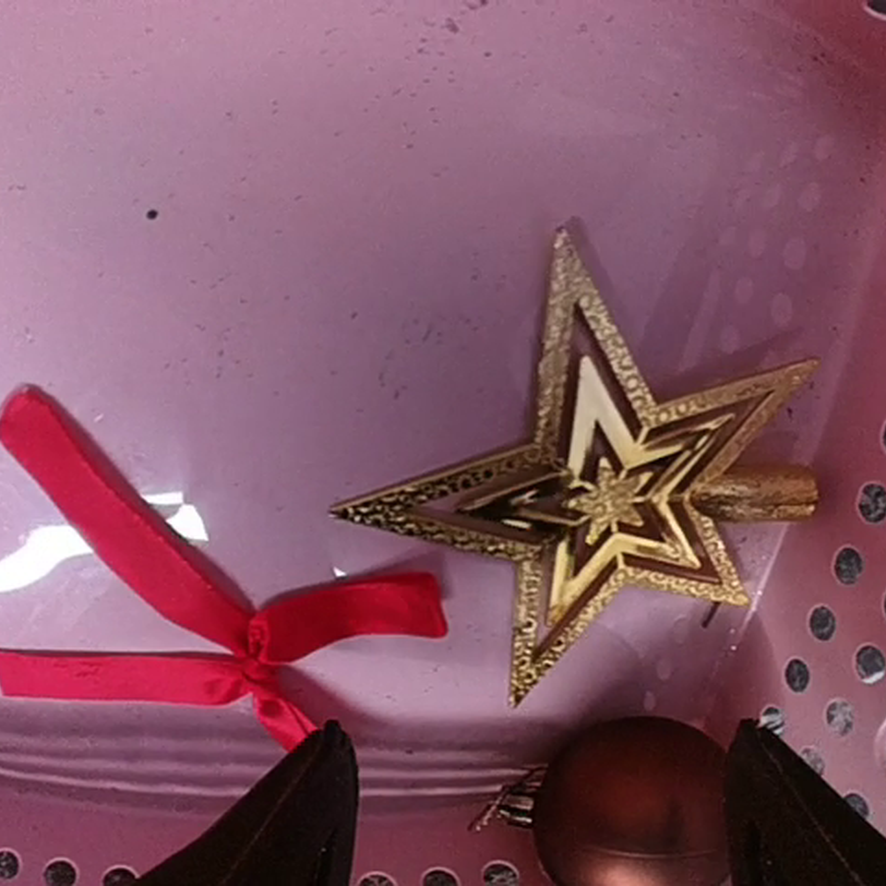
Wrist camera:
Operator: Is it the gold filigree star located at (602, 499) or the pink basket located at (335, 222) that is closer to the gripper's fingertips?
Robot: The gold filigree star.
Operator: Judging by the photo, is the pink basket located at (335, 222) more to the left or more to the right than the red ribbon bow located at (187, 619)?
Robot: Right.
Operator: I need the gripper to get closer to the red ribbon bow located at (187, 619). In the image, should it go down or up?
Robot: Up.
